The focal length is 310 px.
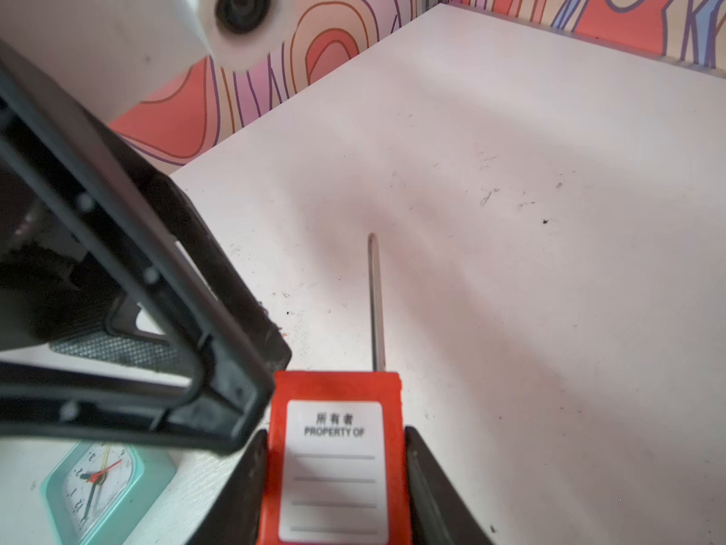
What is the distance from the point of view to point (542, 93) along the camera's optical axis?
1.042 feet

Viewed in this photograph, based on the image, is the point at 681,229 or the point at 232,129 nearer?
the point at 681,229

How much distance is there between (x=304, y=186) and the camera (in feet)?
1.050

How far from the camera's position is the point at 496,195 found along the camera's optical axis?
266 mm

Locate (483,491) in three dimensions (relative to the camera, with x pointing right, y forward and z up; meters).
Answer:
(0.062, 0.168, -0.108)

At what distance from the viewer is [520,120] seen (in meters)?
0.305

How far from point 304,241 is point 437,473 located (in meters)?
0.231

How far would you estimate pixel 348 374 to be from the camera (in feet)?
0.298

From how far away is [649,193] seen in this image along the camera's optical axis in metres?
0.241

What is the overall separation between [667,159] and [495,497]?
259 millimetres

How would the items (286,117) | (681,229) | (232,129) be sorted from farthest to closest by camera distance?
(232,129)
(286,117)
(681,229)

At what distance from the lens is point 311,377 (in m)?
0.090

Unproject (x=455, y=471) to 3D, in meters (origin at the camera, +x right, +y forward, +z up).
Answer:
(0.050, 0.175, -0.102)

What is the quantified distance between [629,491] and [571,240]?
14.1 cm

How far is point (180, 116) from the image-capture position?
416 mm

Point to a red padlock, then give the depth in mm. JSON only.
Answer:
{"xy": [333, 462], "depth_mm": 81}

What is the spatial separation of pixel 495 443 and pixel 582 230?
154 mm

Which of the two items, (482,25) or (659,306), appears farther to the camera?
(482,25)
